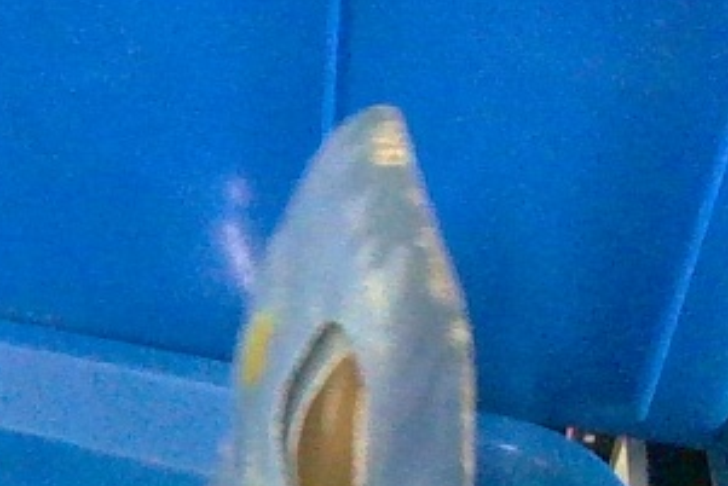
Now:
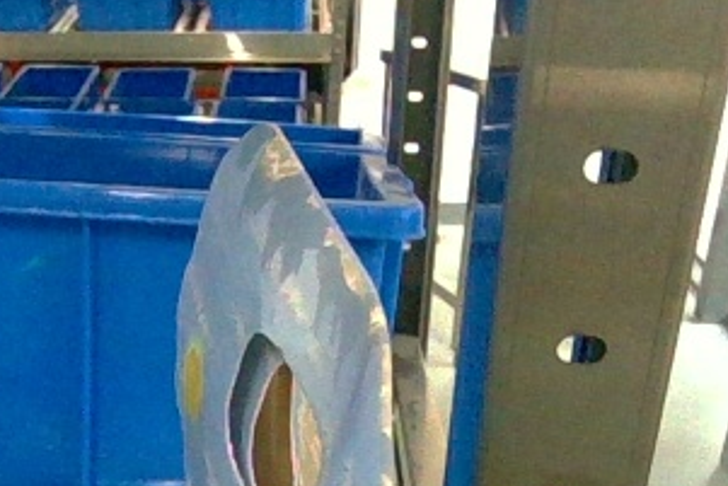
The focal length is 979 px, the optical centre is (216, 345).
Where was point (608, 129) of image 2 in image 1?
out of view
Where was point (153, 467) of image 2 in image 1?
hidden
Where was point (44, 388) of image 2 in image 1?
[252, 165]
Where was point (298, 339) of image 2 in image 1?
moved
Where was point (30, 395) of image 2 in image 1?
[228, 176]
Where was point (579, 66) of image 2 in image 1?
out of view
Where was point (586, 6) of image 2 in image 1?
out of view
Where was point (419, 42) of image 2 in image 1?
out of view
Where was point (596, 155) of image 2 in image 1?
out of view
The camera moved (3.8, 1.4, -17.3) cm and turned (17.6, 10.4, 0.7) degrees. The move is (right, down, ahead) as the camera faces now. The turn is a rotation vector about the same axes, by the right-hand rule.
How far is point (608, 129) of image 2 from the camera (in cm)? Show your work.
Match in image 1: out of view, so can't triangulate
Depth by eye ≈ 23.7 cm
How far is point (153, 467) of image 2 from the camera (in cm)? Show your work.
Match in image 1: hidden, so can't triangulate
Depth by eye ≈ 44.5 cm
